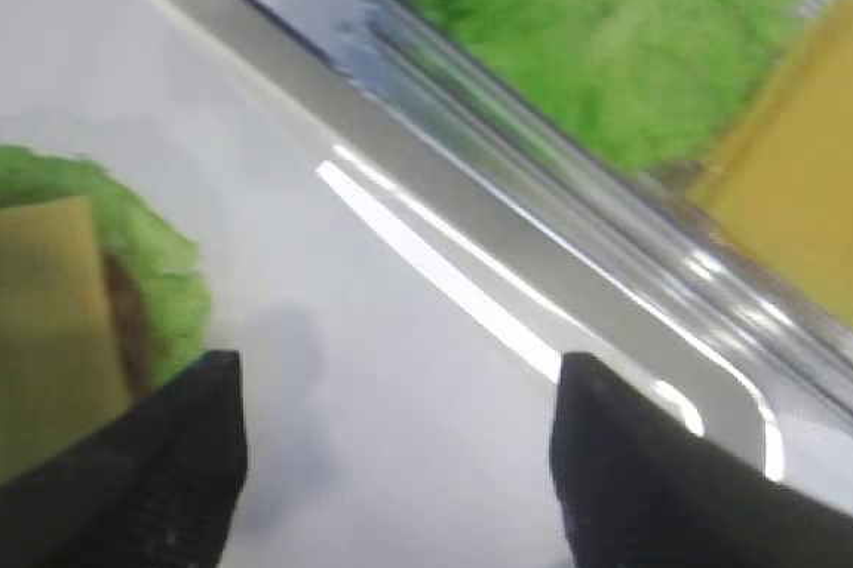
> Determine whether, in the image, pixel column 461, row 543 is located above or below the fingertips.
below
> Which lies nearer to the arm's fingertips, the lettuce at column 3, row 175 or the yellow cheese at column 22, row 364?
yellow cheese
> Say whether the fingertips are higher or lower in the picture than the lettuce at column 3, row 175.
lower
